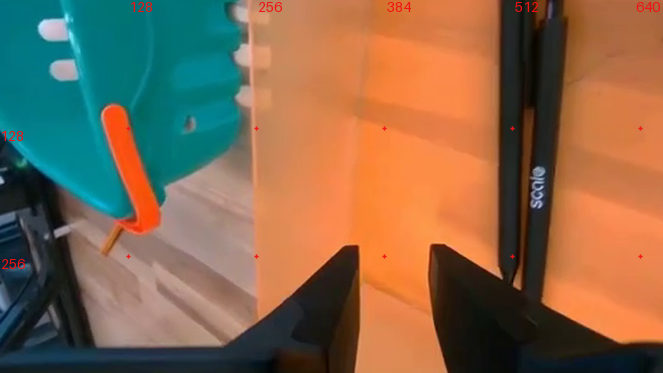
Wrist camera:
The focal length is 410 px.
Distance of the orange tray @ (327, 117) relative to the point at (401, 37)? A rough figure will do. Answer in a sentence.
Taking depth into account, the point at (401, 37) and the orange tray @ (327, 117) are 0.05 m apart.
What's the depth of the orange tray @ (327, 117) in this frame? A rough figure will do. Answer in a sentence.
The picture puts the orange tray @ (327, 117) at a depth of 0.21 m.
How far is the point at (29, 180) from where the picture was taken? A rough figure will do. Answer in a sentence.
From where the picture was taken, the point at (29, 180) is about 0.53 m away.
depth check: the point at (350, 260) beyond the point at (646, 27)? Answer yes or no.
No.
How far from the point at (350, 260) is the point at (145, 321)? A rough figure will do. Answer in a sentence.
Going straight from the point at (145, 321) to the point at (350, 260) covers 0.51 m.
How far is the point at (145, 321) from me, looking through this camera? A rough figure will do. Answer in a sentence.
From where the picture was taken, the point at (145, 321) is about 0.52 m away.
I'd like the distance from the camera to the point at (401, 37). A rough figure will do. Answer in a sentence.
In camera coordinates, the point at (401, 37) has a depth of 0.19 m.
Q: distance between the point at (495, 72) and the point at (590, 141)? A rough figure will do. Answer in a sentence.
As the crow flies, the point at (495, 72) to the point at (590, 141) is 0.05 m.
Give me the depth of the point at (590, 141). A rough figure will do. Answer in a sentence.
The z-distance from the camera to the point at (590, 141) is 0.16 m.
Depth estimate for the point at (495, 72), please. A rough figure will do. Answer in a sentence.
The distance from the camera to the point at (495, 72) is 0.17 m.
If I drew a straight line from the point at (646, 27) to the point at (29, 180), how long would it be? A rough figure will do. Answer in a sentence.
The distance of the point at (646, 27) from the point at (29, 180) is about 0.63 m.
